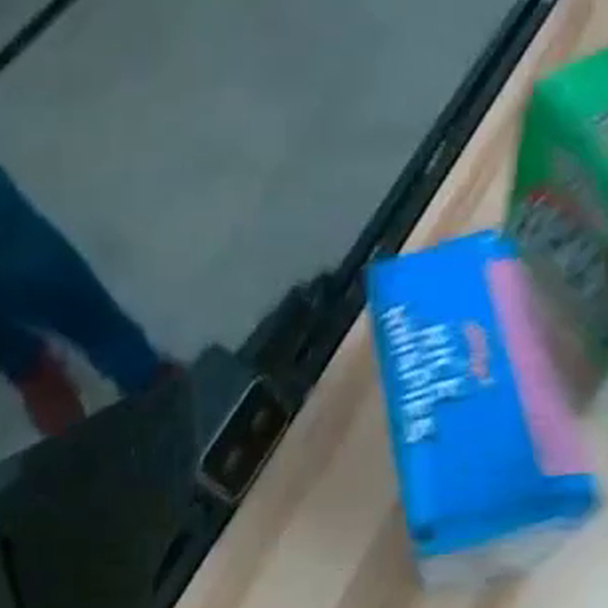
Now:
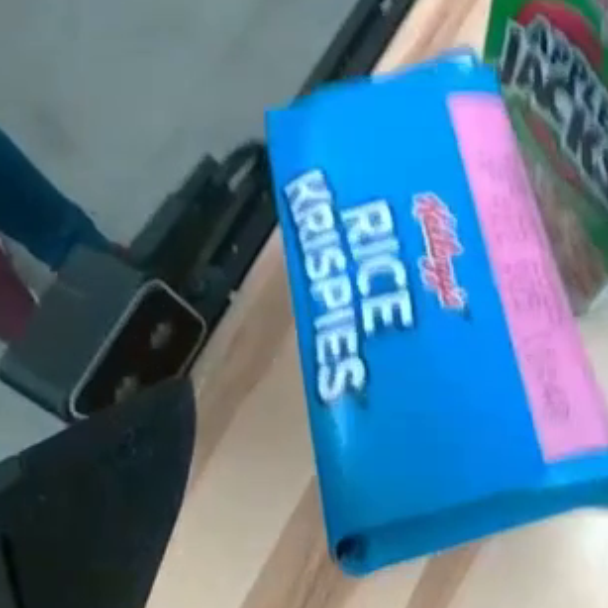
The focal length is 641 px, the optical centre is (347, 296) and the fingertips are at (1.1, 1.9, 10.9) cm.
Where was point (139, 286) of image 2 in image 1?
[251, 379]
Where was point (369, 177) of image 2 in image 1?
[436, 309]
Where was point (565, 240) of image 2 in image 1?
[569, 350]
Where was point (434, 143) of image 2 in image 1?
[470, 290]
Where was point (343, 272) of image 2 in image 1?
[420, 366]
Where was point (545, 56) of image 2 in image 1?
[548, 225]
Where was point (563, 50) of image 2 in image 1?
[560, 221]
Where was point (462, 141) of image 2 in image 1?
[488, 289]
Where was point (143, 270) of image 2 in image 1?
[252, 368]
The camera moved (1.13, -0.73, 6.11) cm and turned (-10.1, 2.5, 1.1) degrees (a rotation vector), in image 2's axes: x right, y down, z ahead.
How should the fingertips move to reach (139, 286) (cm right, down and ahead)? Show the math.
Match in image 1: (251, 379)
Lens distortion: small
Corrected for the turn = (251, 379) rotated by (10.1, -2.5, -1.1) degrees = (223, 268)
Shift in x = 223 - 139 = 84 px
Pixels from centre = 223 - 347 = -124 px
Depth = (focal length · move right - pixels from centre · move ahead) / shift = (641 · 1.13 - (-124) · 6.11) / 84 = (724.33 - (-757.64)) / 84 = 1481.97 / 84 = 17.6 cm
Right of the camera = (x - centre x) · depth / focal length = (139 - 347) · 17.6 / 641 = -5.7 cm
Down from the camera = (y - centre y) · depth / focal length = (286 - 296) · 17.6 / 641 = -0.3 cm
Offset = (right, down, depth) - fingertips = (-5.7, -0.3, 17.6) - (1.1, 1.9, 10.9) = (-6.8, -2.2, 6.7) cm
Would closing now pinch that exact spot? no
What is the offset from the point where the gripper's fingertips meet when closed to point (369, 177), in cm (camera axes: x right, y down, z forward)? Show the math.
Match in image 1: (436, 309)
Lens distortion: small
Corrected for the turn = (436, 309) rotated by (10.1, -2.5, -1.1) degrees = (408, 194)
Shift in x = 408 - 369 = 39 px
Pixels from centre = 408 - 347 = 61 px
Depth = (focal length · move right - pixels from centre · move ahead) / shift = (641 · 1.13 - 61 · 6.11) / 39 = (724.33 - 372.71) / 39 = 351.62 / 39 = 9.0 cm
Right of the camera = (x - centre x) · depth / focal length = (369 - 347) · 9.0 / 641 = 0.3 cm
Down from the camera = (y - centre y) · depth / focal length = (177 - 296) · 9.0 / 641 = -1.7 cm
Offset = (right, down, depth) - fingertips = (0.3, -1.7, 9.0) - (1.1, 1.9, 10.9) = (-0.8, -3.6, -1.9) cm
Would closing now pinch that exact spot? no
